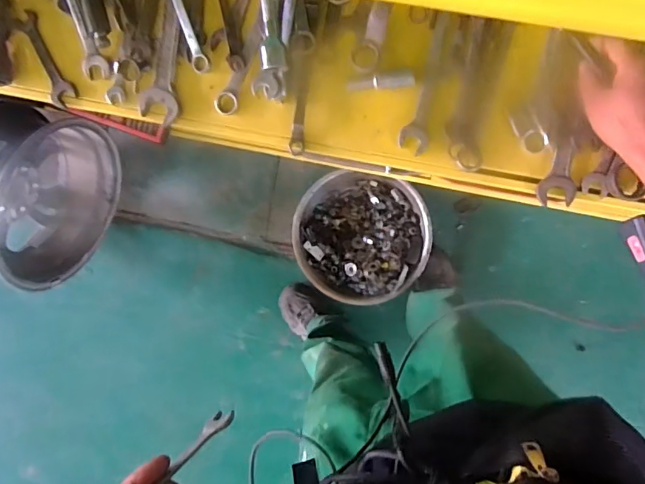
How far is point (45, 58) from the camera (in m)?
0.58
